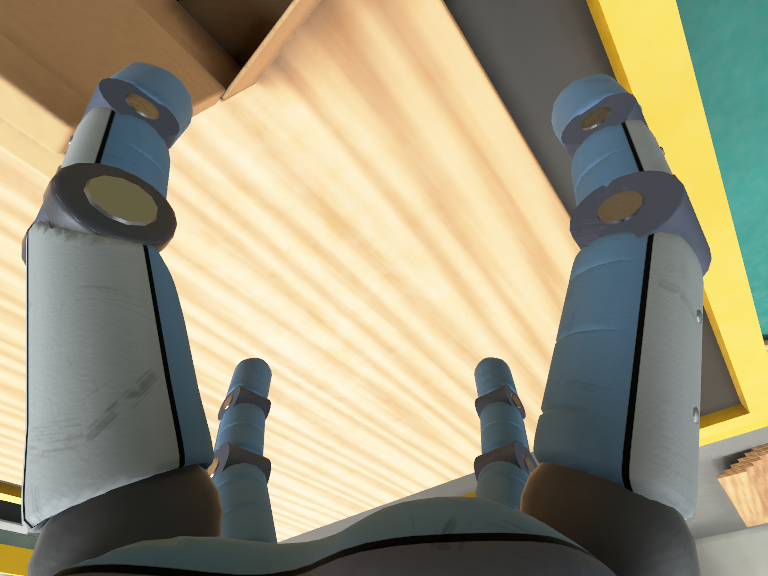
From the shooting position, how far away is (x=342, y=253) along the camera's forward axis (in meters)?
0.44

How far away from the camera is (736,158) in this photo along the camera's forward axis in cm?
117.3

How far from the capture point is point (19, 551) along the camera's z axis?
1.72 meters

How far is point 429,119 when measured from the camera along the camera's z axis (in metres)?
0.35

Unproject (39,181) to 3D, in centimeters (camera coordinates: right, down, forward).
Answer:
(-38.2, -11.8, 37.9)

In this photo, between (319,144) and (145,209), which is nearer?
(145,209)

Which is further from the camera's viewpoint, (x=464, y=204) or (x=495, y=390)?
(x=464, y=204)

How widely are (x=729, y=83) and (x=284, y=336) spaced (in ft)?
4.82

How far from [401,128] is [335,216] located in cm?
12.4

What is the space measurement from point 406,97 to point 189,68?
0.19 meters

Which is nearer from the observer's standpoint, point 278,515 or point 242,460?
point 242,460

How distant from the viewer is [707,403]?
72.0cm

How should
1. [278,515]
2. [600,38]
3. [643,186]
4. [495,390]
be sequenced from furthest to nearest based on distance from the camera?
1. [278,515]
2. [600,38]
3. [495,390]
4. [643,186]

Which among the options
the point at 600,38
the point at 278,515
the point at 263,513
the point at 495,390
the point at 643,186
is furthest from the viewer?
the point at 278,515

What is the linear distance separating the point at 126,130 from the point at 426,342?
51.1 cm

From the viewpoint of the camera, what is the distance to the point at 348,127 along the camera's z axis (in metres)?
0.35

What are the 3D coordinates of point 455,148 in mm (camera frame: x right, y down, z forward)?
(76, -148, 364)

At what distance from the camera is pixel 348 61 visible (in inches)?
12.37

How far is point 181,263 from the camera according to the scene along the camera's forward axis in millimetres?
450

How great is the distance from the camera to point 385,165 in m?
0.37

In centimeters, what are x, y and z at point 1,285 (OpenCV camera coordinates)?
(-52.3, -0.3, 46.8)

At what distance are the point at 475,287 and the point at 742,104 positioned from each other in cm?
128.5

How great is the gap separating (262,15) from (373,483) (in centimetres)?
94.5
